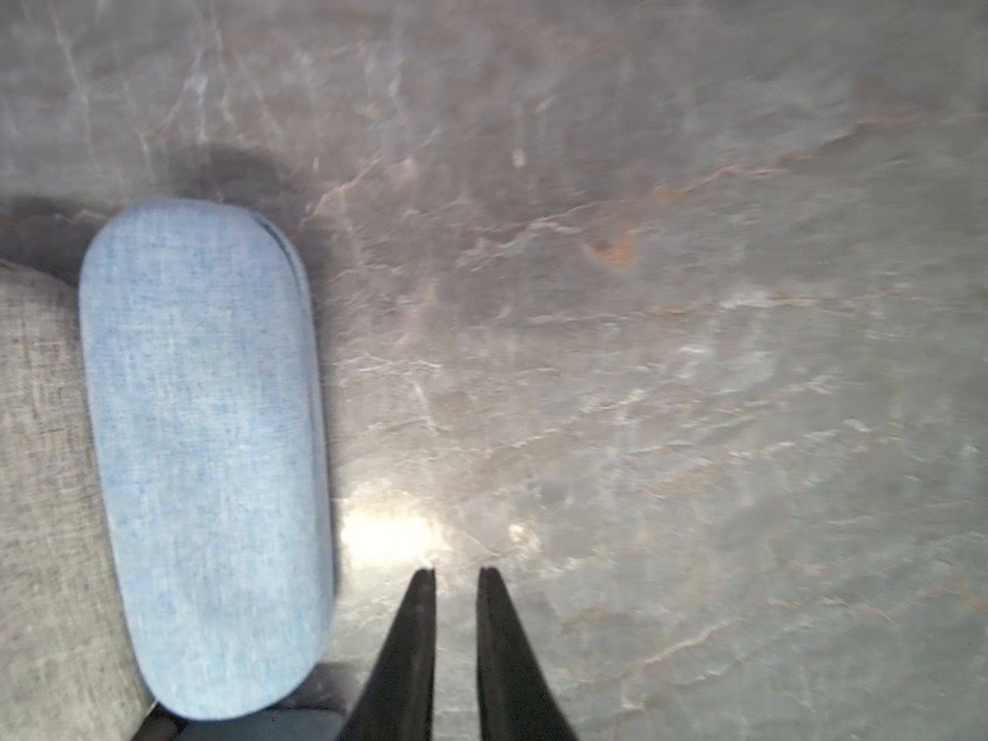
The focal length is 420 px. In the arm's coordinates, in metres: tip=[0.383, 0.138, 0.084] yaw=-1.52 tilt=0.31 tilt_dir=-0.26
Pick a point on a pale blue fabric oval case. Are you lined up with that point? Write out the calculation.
Pale blue fabric oval case: at (205, 449)
Where the gripper would land: (434, 463)
Gap right in the picture ≈ -0.070 m
Gap up in the picture ≈ 0.021 m
Picture right, in the arm's axes = (cos(yaw), sin(yaw)) = (cos(-1.52), sin(-1.52)) = (0.051, -0.999)
Picture up, in the arm's axes = (-sin(yaw), cos(yaw)) = (0.999, 0.051)
Move = gap right × picture right + gap up × picture up = -0.070 × (0.051, -0.999) + 0.021 × (0.999, 0.051) = (0.017, 0.071) m
New position = tip + move = (0.383, 0.138) + (0.017, 0.071) = (0.400, 0.209) m
Distance to move = √(0.017² + 0.071²) = 0.073 m
Lined up (within 0.02 m)? 0.073 ≥ 0.02, so no
